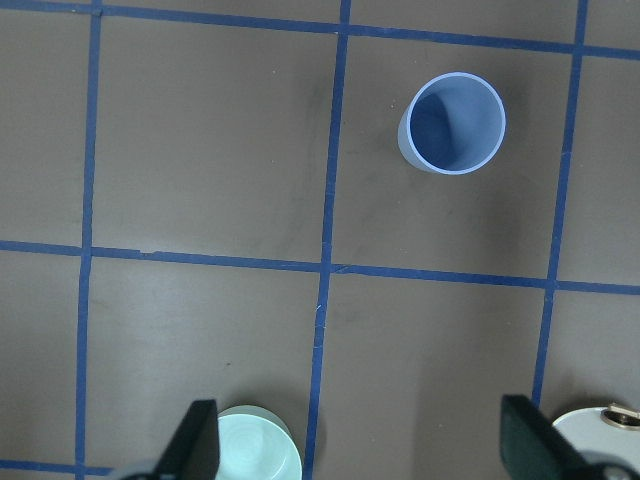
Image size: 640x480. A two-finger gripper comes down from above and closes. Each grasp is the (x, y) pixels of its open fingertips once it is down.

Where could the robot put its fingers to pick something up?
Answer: [[424, 80], [466, 177]]

